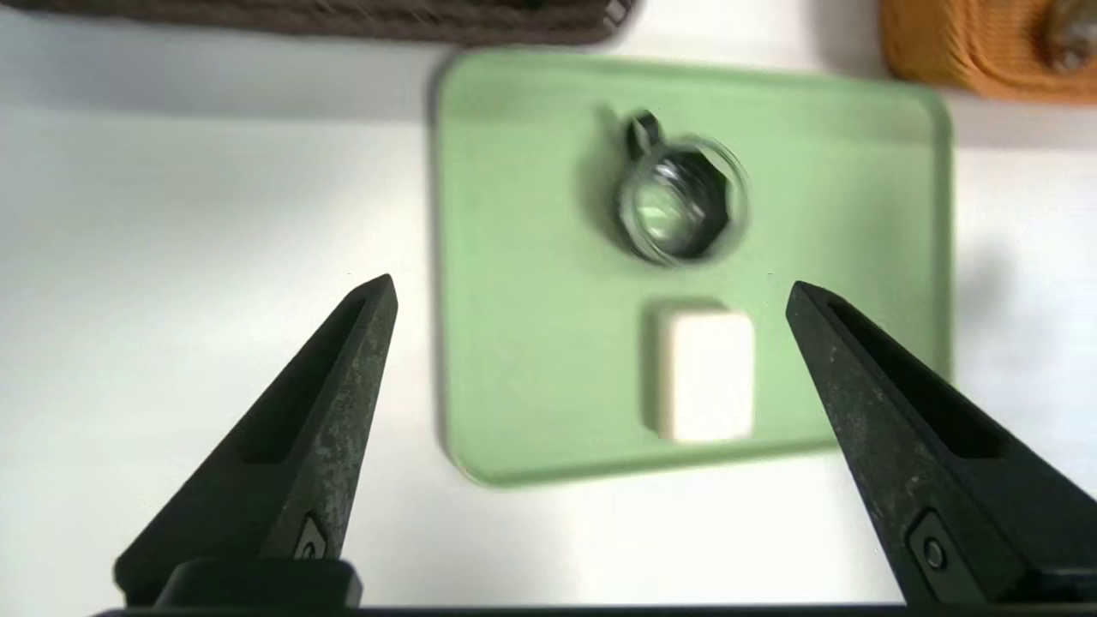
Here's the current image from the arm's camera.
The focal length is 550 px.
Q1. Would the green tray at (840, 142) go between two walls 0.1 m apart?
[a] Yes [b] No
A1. b

